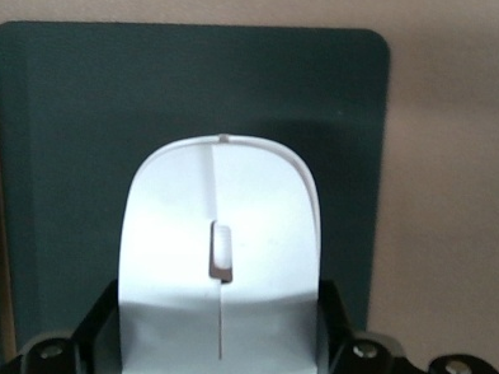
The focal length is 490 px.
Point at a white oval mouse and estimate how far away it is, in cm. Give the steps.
Pixel: (219, 253)
Edges: (119, 284), (318, 284)
Apparent size = 318 − 119 = 199 px
Real size ≈ 5.5 cm
Distance = focal length × real size ÷ apparent size = 490 × 5.5 ÷ 199 = 13.5 cm
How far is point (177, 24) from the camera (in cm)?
19.4
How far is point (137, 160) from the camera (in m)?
0.206
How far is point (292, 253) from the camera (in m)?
0.134
